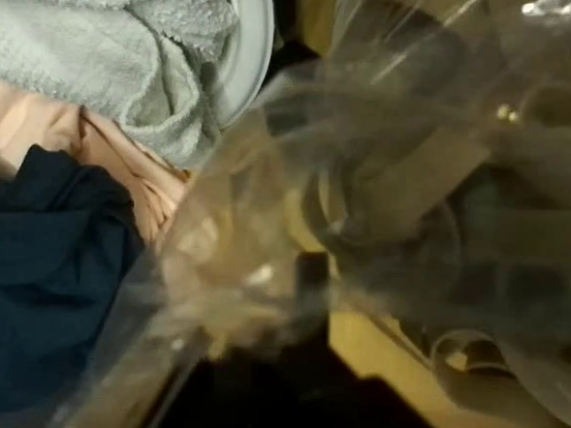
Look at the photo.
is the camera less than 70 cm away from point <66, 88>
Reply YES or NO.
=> YES.
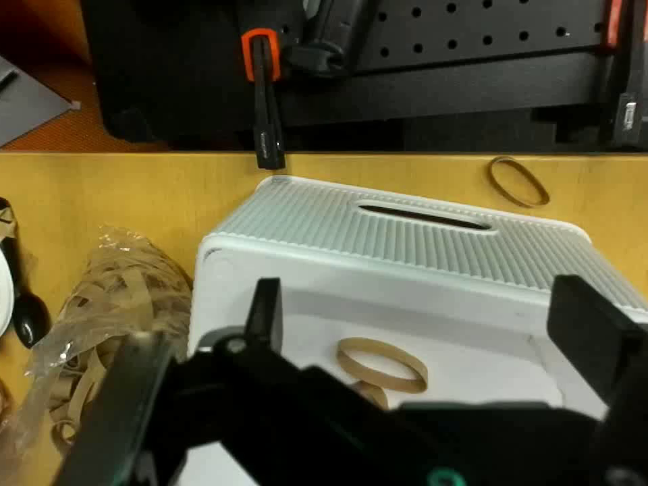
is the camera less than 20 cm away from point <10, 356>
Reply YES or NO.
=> NO.
